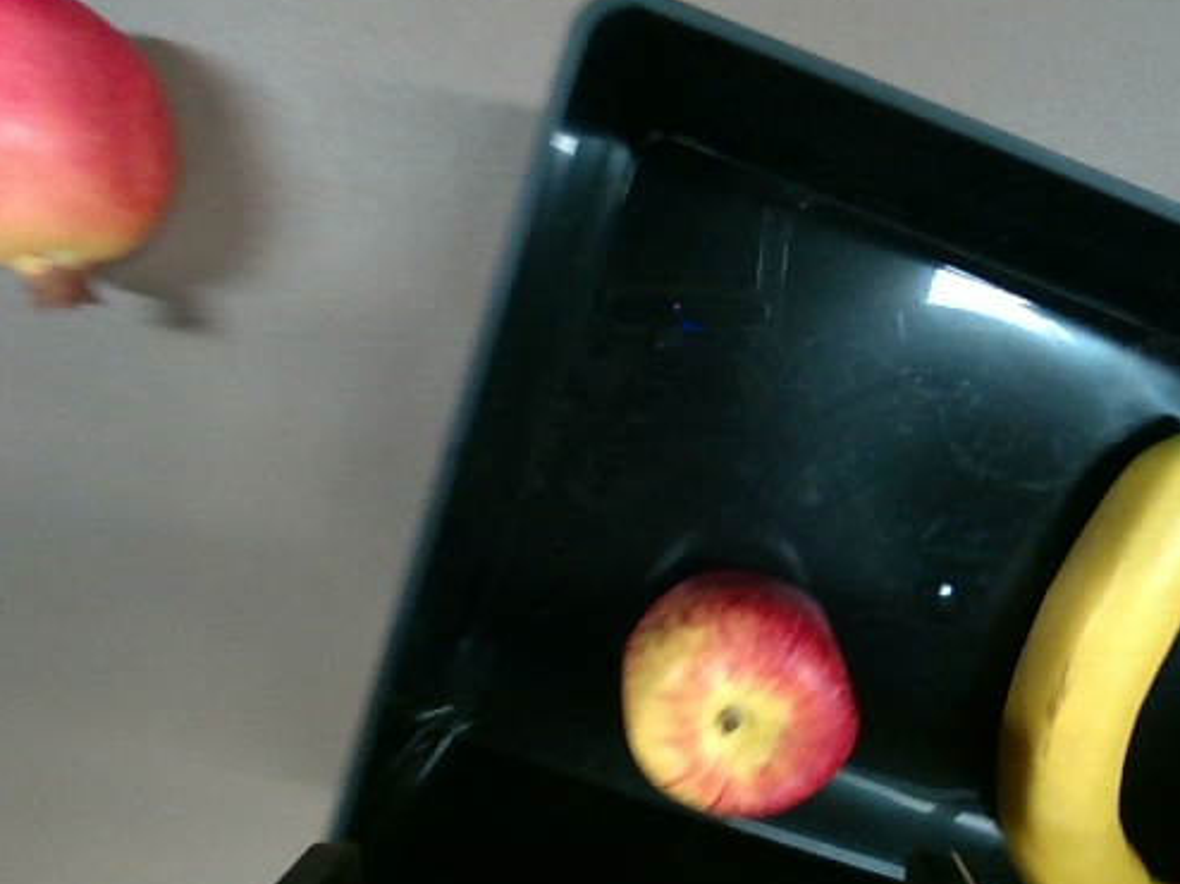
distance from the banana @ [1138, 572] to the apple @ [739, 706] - 5.2 inches.
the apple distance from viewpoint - 10.3 inches.
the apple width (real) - 2.6 inches.
